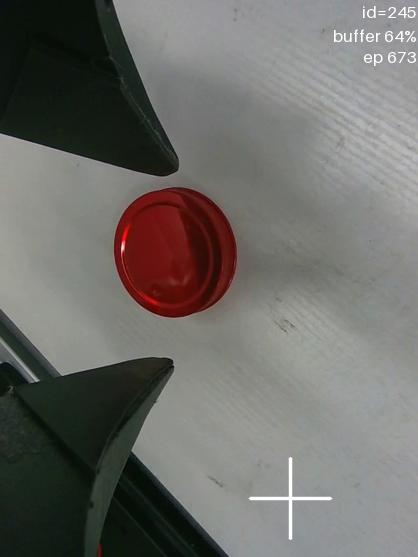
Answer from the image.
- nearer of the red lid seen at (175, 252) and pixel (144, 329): The red lid seen at (175, 252)
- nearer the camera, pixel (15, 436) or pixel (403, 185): Pixel (15, 436)
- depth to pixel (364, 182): 13.5 cm
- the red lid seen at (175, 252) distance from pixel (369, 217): 8.4 cm
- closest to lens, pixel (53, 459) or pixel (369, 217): Pixel (53, 459)
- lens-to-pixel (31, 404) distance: 9.6 cm
